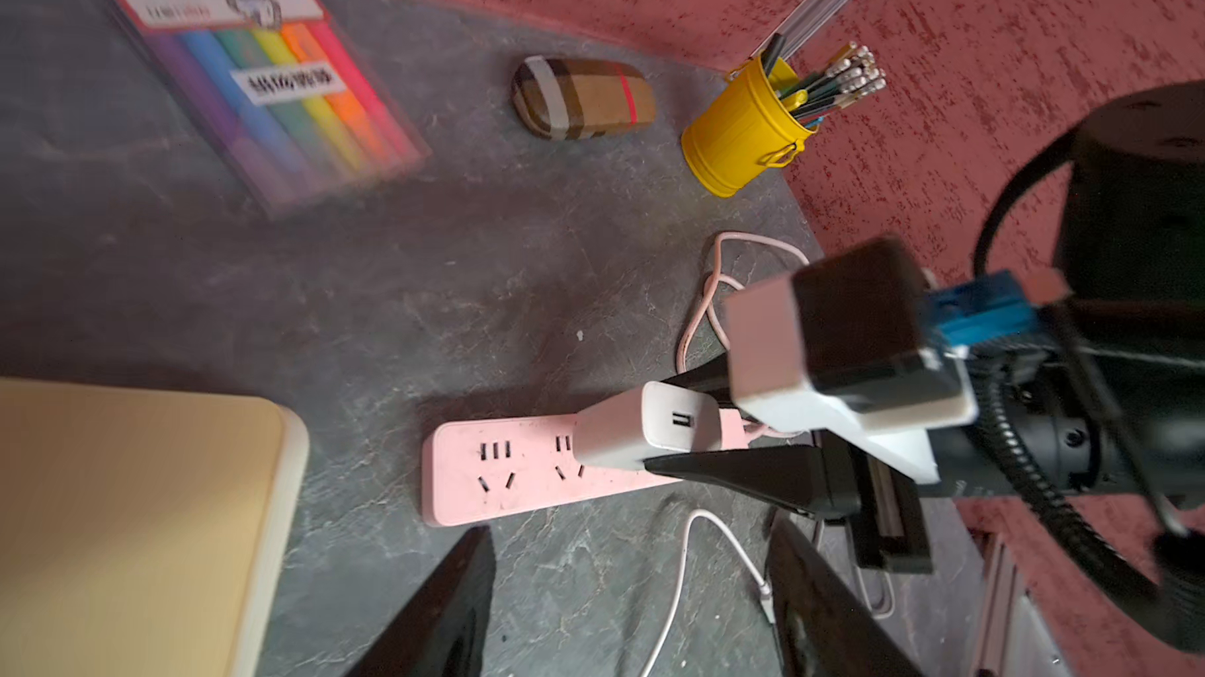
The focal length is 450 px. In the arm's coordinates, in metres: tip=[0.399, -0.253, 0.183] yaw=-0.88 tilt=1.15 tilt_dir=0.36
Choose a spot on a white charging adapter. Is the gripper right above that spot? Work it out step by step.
White charging adapter: pixel (659, 420)
Where the gripper would land: (417, 573)
Offset right in the image ≈ 0.055 m
Offset up in the image ≈ 0.049 m
Image right, in the arm's axes = (cos(yaw), sin(yaw)) = (cos(-0.88), sin(-0.88)) = (0.637, -0.771)
Image up, in the arm's axes = (-sin(yaw), cos(yaw)) = (0.771, 0.637)
Move = offset right × image right + offset up × image up = 0.055 × (0.637, -0.771) + 0.049 × (0.771, 0.637) = (0.073, -0.011) m
Goal = tip + move = (0.399, -0.253) + (0.073, -0.011) = (0.472, -0.264) m
Length of the move = √(0.073² + (-0.011)²) = 0.074 m
Lined up (within 0.02 m)? 0.074 ≥ 0.02, so no
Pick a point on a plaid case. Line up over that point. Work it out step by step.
Plaid case: pixel (575, 98)
Where the gripper would land: (417, 573)
Offset right in the image ≈ 0.035 m
Offset up in the image ≈ 0.317 m
Image right, in the arm's axes = (cos(yaw), sin(yaw)) = (cos(-0.88), sin(-0.88)) = (0.637, -0.771)
Image up, in the arm's axes = (-sin(yaw), cos(yaw)) = (0.771, 0.637)
Move = offset right × image right + offset up × image up = 0.035 × (0.637, -0.771) + 0.317 × (0.771, 0.637) = (0.267, 0.175) m
Goal = tip + move = (0.399, -0.253) + (0.267, 0.175) = (0.666, -0.078) m
Length of the move = √(0.267² + 0.175²) = 0.319 m
Lined up to begin with (within 0.02 m)? 0.319 ≥ 0.02, so no
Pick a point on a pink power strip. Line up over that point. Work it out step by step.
Pink power strip: pixel (500, 467)
Where the gripper would land: (417, 573)
Offset right in the image ≈ 0.022 m
Offset up in the image ≈ 0.043 m
Image right, in the arm's axes = (cos(yaw), sin(yaw)) = (cos(-0.88), sin(-0.88)) = (0.637, -0.771)
Image up, in the arm's axes = (-sin(yaw), cos(yaw)) = (0.771, 0.637)
Move = offset right × image right + offset up × image up = 0.022 × (0.637, -0.771) + 0.043 × (0.771, 0.637) = (0.047, 0.010) m
Goal = tip + move = (0.399, -0.253) + (0.047, 0.010) = (0.446, -0.243) m
Length of the move = √(0.047² + 0.010²) = 0.048 m
Lined up to begin with (within 0.02 m)? 0.048 ≥ 0.02, so no
